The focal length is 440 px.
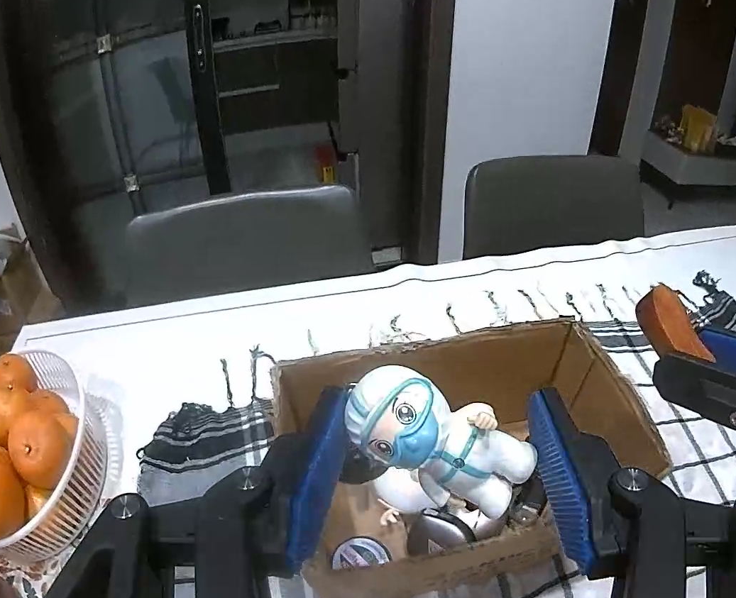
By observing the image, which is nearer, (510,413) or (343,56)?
(510,413)

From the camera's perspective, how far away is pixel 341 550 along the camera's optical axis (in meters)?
0.301

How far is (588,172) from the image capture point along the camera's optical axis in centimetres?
66.2

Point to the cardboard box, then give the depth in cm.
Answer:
[487, 351], 31.4 cm

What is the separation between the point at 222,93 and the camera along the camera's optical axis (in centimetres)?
278.8

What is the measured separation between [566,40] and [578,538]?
153.5cm

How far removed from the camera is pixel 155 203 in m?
1.422

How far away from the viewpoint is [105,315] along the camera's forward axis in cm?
56.9

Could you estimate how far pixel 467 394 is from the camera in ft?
1.136

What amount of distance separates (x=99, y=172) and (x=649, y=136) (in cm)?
294.2

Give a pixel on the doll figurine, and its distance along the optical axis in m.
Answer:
(438, 443), 0.097 m

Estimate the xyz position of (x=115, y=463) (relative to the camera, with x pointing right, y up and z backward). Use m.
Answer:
(-0.279, -0.175, -0.390)

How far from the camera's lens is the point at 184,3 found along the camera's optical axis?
99.9cm

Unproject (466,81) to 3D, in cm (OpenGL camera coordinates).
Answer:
(28.9, 68.3, -121.9)

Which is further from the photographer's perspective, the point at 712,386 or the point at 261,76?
the point at 261,76

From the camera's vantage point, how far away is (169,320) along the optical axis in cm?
55.4

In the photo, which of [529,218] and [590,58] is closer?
[529,218]

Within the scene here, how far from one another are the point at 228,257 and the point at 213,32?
306.4 centimetres

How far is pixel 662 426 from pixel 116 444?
0.598m
